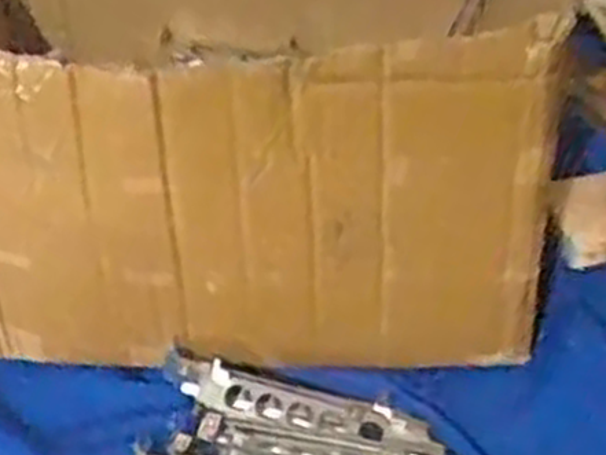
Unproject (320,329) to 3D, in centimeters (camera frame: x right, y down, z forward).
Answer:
(0.8, 5.0, 53.3)

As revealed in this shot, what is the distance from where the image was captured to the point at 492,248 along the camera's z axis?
0.51 m

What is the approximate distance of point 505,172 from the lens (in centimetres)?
49.1

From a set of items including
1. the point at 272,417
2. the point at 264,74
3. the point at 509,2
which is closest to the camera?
the point at 264,74

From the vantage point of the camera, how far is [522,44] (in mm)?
458

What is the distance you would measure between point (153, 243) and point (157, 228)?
10 millimetres

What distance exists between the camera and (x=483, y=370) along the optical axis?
0.55 metres

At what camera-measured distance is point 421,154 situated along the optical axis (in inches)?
18.79

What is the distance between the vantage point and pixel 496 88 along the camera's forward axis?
0.47m

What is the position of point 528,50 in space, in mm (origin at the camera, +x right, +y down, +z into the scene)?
(92, -73, 459)

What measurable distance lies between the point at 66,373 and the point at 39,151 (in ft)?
0.49

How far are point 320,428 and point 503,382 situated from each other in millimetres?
97

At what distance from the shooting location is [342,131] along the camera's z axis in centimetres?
46.0

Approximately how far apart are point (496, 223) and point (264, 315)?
0.389 ft

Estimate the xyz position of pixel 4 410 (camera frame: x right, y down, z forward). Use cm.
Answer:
(-15.7, 9.6, 54.9)

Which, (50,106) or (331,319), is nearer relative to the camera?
(50,106)

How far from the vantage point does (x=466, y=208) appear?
1.634 ft

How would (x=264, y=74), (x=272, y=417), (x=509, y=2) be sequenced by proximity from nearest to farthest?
(x=264, y=74)
(x=272, y=417)
(x=509, y=2)

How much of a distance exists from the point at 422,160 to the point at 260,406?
14.5cm

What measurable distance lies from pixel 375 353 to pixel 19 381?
18.9 cm

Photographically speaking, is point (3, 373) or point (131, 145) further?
point (3, 373)

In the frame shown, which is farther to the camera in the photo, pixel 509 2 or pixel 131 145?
pixel 509 2

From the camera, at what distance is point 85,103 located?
0.45 meters
